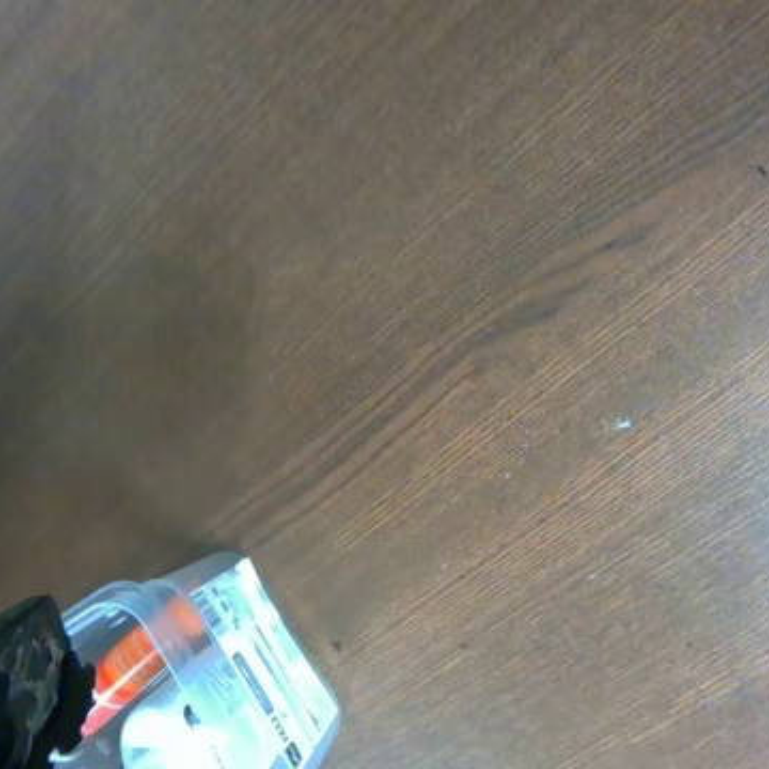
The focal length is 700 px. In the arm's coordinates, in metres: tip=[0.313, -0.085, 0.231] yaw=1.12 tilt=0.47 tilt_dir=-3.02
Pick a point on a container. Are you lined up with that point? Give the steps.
Container: at (214, 697)
Going straight down, the gripper lands at: (535, 438)
Offset right in the image ≈ -0.124 m
Offset up in the image ≈ -0.104 m
Image right, in the arm's axes = (cos(yaw), sin(yaw)) = (cos(1.12), sin(1.12)) = (0.436, 0.900)
Image up, in the arm's axes = (-sin(yaw), cos(yaw)) = (-0.900, 0.436)
Move = offset right * image right + offset up * image up = -0.124 * (0.436, 0.900) + (-0.104) * (-0.900, 0.436) = (0.040, -0.157) m
Goal = tip + move = (0.313, -0.085) + (0.040, -0.157) = (0.353, -0.242) m
Length of the move = sqrt(0.040^2 + (-0.157)^2) = 0.162 m
Lined up (within 0.02 m)? 0.162 >= 0.02, so no
